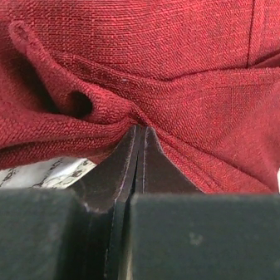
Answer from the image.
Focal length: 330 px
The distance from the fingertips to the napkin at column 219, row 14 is 7.0 centimetres.
